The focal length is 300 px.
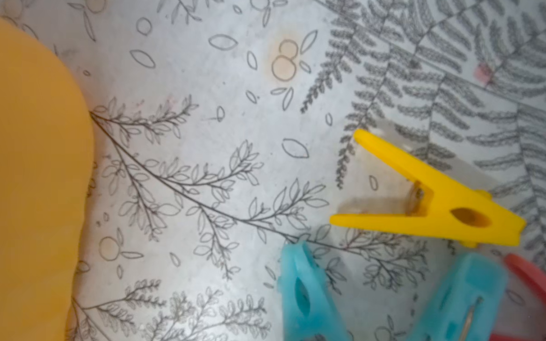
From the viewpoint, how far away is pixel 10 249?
0.087 m

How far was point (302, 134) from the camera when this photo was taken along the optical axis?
10.8cm

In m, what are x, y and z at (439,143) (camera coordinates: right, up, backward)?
(0.056, 0.008, -0.099)

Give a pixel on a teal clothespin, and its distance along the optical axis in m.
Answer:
(305, 316), 0.099 m

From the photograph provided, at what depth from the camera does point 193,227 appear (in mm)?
115

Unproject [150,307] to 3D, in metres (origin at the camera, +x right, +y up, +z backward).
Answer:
(-0.047, -0.050, -0.118)

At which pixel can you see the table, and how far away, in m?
(191, 134), 0.116 m

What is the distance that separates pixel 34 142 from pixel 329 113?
89 millimetres

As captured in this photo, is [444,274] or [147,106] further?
[147,106]

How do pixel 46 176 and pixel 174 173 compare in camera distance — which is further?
pixel 174 173

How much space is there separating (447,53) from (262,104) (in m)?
0.064

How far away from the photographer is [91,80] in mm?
125

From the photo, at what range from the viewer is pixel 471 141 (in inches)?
3.82

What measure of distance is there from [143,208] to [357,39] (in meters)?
0.097

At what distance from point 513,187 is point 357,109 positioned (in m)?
0.056

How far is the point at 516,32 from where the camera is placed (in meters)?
0.096

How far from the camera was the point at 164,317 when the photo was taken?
11.6 centimetres

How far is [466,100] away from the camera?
0.098 metres
